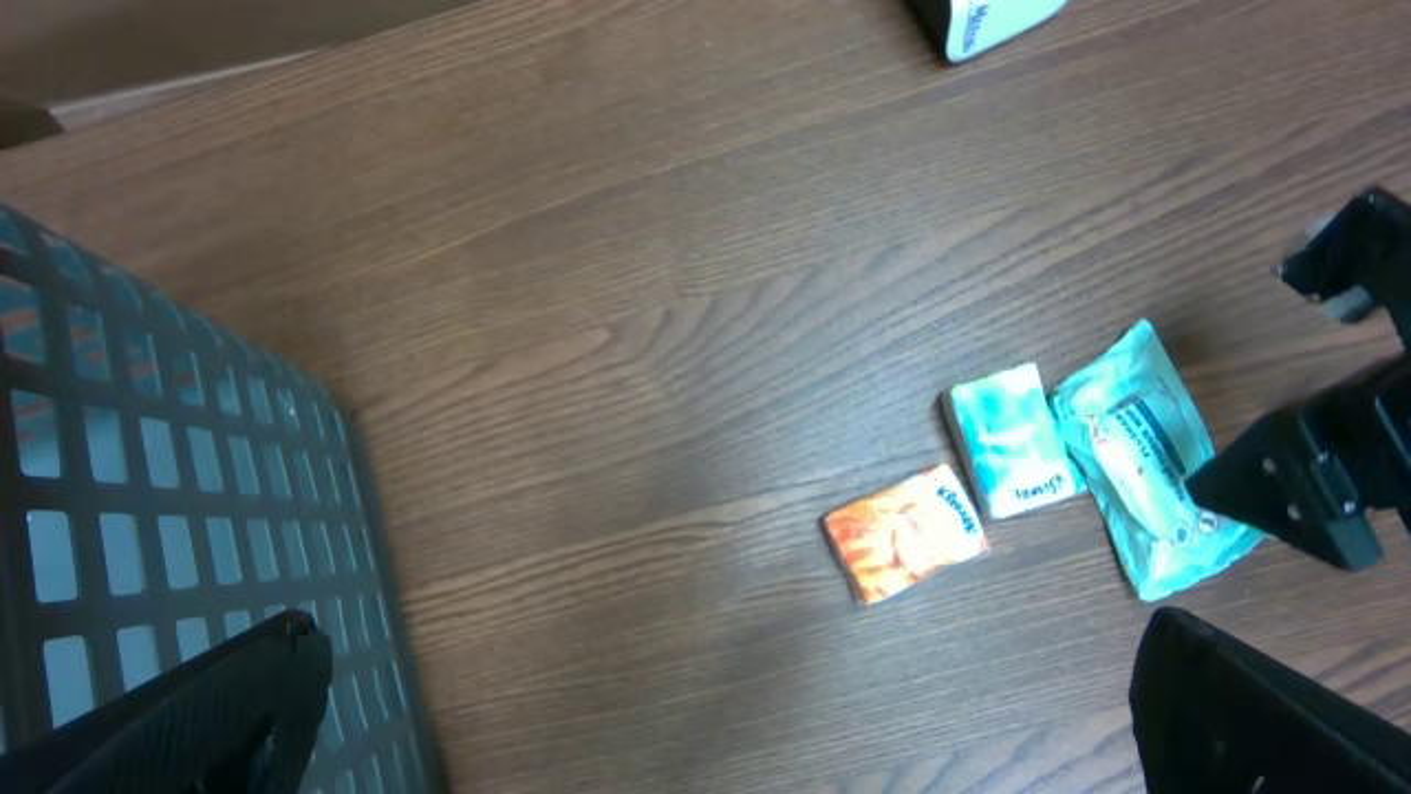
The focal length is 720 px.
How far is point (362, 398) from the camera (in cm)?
45.2
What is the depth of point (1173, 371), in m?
0.385
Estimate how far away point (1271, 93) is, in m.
0.427
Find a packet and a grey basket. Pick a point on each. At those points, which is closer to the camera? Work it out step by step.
Packet: pixel (1134, 431), depth ≈ 37.5 cm
Grey basket: pixel (192, 521), depth ≈ 25.5 cm
Comparison: 25.5 < 37.5
Answer: grey basket
